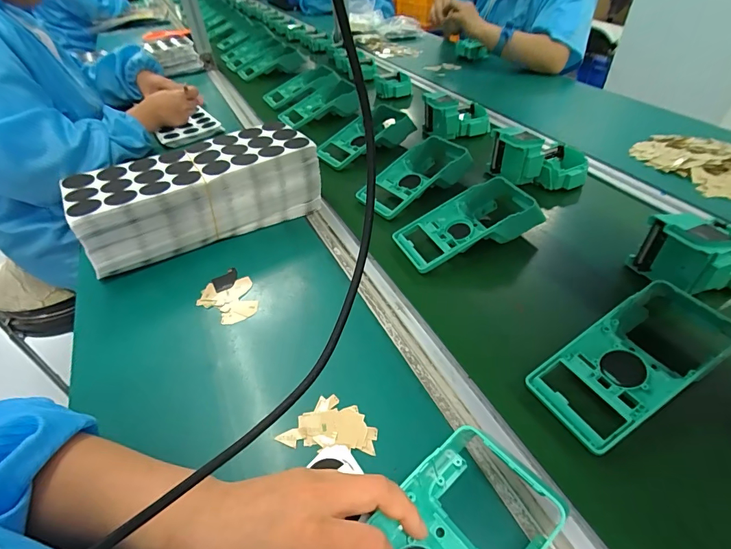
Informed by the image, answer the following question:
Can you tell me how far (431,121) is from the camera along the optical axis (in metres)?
0.757

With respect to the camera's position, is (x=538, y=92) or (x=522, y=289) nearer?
(x=522, y=289)

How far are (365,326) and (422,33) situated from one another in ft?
4.160

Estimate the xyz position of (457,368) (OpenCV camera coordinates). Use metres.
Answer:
(0.090, 0.092, 0.384)

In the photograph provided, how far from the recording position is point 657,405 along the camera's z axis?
0.318 metres

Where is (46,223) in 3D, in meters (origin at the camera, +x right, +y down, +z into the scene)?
(-0.572, -0.092, 0.705)

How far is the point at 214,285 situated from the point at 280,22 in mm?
1522

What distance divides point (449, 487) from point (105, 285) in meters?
0.459

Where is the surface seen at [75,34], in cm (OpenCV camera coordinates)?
(-142.8, -117.8, 193.1)

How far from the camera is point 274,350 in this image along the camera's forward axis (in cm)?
40.7

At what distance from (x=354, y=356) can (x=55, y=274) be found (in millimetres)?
713

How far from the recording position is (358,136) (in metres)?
0.747

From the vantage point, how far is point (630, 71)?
52.69 inches

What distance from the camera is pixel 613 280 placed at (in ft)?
1.561

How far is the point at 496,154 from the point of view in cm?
62.8

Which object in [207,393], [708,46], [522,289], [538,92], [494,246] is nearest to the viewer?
[207,393]

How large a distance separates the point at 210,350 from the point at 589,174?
606 millimetres

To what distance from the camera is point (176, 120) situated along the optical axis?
0.796 metres

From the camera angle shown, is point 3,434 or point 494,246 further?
point 494,246

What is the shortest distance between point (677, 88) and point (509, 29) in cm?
71.7

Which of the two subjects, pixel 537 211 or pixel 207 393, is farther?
pixel 537 211

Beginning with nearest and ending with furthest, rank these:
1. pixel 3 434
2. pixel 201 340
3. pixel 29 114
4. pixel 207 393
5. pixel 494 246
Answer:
1. pixel 3 434
2. pixel 207 393
3. pixel 201 340
4. pixel 494 246
5. pixel 29 114

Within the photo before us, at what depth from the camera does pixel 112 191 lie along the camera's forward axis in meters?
0.474
